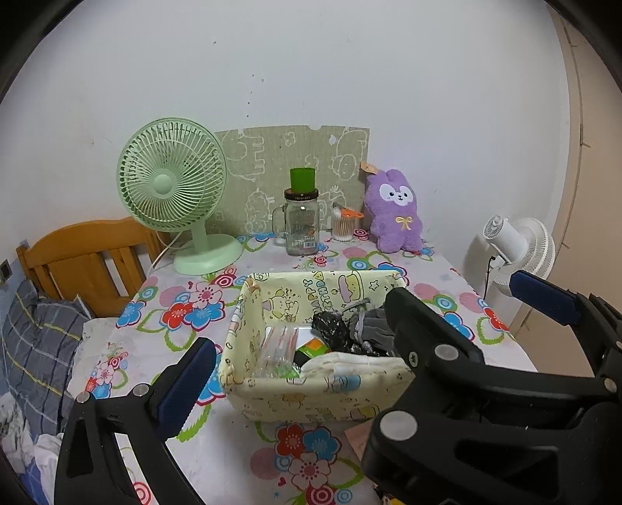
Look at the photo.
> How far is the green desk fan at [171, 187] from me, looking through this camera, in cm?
Approximately 32.7 cm.
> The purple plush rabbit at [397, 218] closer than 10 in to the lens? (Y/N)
N.
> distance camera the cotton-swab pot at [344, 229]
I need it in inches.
Approximately 22.9 in.
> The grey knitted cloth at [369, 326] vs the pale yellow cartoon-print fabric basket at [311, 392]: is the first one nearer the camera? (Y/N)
N.
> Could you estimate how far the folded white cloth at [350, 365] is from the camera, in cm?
Approximately 18.1 cm.
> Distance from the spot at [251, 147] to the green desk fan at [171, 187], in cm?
Approximately 26.7 cm.
